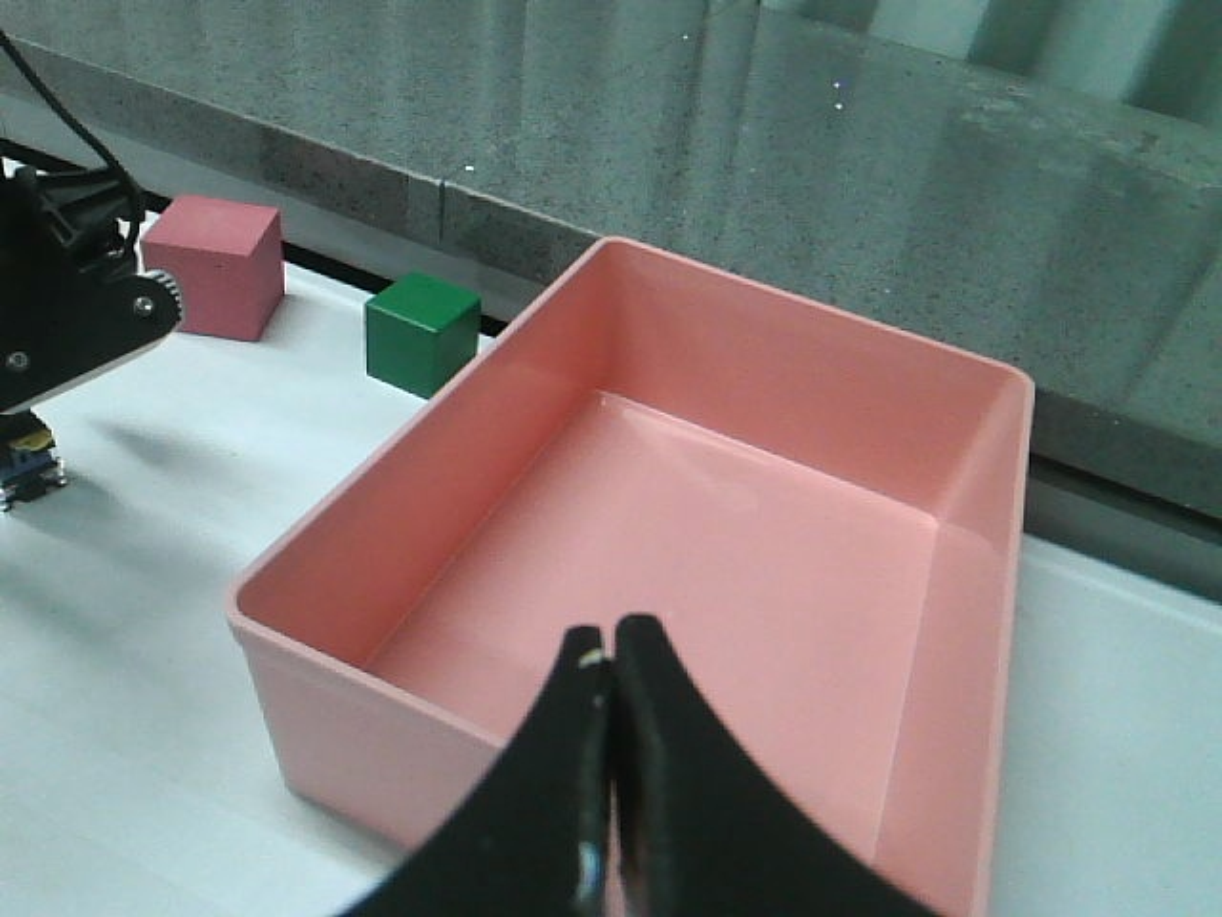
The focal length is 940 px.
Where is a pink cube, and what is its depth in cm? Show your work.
Location: (218, 247)
Opposite edges: (203, 332), (222, 202)
Size in pixels = sqrt((222 - 203)**2 + (332 - 202)**2) = 131 px
Physical size ~ 8.0 cm
Distance = focal length * physical size / size in pixels = 940 * 8.0 / 131 = 57.4 cm
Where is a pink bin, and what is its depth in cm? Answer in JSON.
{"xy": [697, 447], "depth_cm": 55.0}
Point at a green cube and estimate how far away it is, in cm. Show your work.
Location: (422, 323)
Opposite edges: (397, 387), (438, 280)
Size in pixels = sqrt((438 - 397)**2 + (387 - 280)**2) = 115 px
Physical size ~ 6.8 cm
Distance = focal length * physical size / size in pixels = 940 * 6.8 / 115 = 55.6 cm
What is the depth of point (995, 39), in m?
1.016
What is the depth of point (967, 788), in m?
0.302
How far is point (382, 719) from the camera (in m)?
0.286
